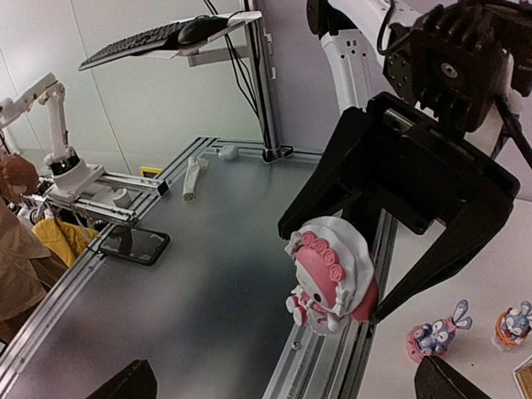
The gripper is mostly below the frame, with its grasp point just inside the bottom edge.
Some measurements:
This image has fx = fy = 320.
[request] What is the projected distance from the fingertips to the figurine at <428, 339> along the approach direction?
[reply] Ignoring sideways offset, the figurine at <428, 339> is ahead of the fingertips along the tool axis by 0.200 meters.
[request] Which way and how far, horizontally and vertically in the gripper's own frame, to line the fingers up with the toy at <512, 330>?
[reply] The alignment correction needed for the toy at <512, 330> in the end effector's frame is 0.302 meters right and 0.188 meters down.
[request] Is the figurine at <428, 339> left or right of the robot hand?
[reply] Measured against the claw, the figurine at <428, 339> lies right.
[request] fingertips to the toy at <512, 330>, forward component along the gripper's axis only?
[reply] The forward distance from the fingertips along the gripper's axis to the toy at <512, 330> is 0.165 meters.
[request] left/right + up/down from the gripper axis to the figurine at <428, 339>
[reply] To line the gripper up with the figurine at <428, 339> in its own frame, it should move 0.192 meters right and 0.219 meters down.
